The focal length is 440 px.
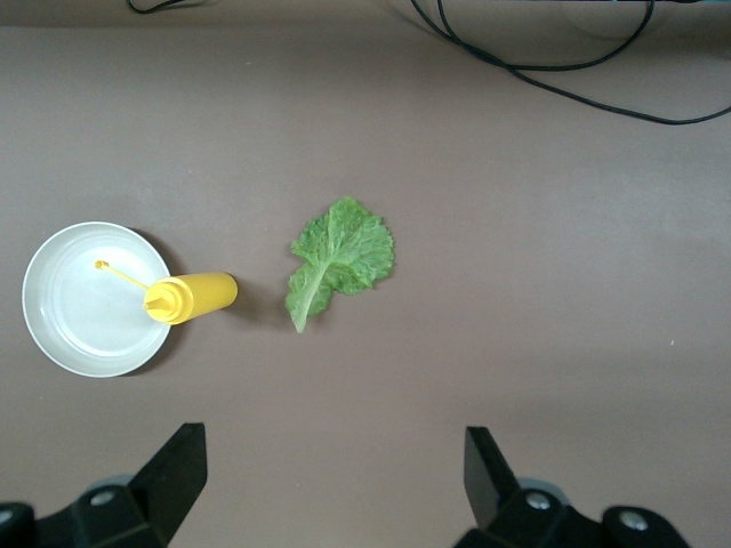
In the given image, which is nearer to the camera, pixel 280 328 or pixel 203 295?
pixel 203 295

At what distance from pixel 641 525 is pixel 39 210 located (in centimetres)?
70.9

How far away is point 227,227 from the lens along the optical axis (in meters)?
0.571

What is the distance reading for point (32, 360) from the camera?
58.9 centimetres

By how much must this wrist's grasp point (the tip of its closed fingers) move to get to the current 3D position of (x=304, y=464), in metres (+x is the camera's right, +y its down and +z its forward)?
(-0.073, 0.188, 0.415)

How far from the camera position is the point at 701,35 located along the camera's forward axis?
0.538 m

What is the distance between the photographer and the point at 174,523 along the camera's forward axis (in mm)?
126

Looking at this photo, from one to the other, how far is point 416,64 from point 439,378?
399 mm

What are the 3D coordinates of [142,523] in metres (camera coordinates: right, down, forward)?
(-0.050, 0.055, 0.097)

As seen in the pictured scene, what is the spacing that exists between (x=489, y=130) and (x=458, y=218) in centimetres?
11.6

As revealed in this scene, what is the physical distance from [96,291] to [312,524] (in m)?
0.419

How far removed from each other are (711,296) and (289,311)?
1.740 feet

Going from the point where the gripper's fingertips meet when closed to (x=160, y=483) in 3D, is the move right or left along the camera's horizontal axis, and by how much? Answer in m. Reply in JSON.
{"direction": "left", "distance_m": 0.045}

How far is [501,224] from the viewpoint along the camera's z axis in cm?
55.6

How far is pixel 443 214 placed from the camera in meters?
0.559

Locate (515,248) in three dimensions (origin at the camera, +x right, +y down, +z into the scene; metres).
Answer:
(0.186, -0.035, 0.557)

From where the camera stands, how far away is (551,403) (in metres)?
0.562

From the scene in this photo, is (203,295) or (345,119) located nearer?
(203,295)

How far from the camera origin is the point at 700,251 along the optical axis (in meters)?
0.547

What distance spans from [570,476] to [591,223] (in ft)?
1.068

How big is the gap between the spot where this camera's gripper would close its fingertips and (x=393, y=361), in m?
0.410

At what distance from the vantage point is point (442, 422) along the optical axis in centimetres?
56.9

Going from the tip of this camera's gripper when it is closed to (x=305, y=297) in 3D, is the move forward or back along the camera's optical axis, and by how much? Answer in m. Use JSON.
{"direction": "forward", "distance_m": 0.389}

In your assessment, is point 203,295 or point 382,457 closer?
point 203,295

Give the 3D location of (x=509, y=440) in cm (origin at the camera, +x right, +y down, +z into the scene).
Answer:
(18.2, 21.1, 56.6)
